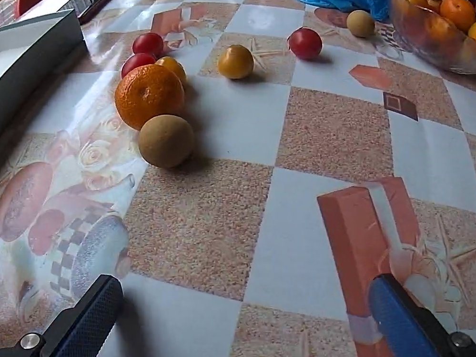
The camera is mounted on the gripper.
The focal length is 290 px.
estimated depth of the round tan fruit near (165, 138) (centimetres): 12.8
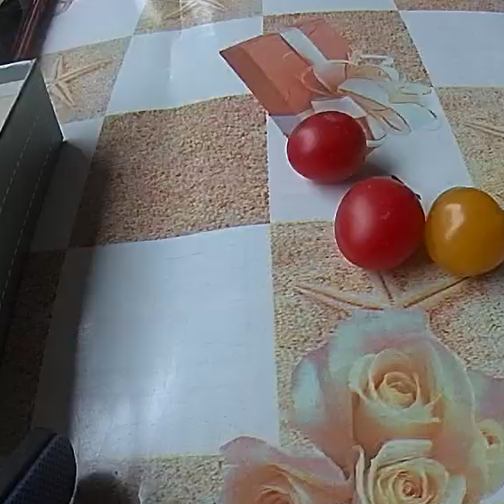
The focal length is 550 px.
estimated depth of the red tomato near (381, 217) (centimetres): 13.4
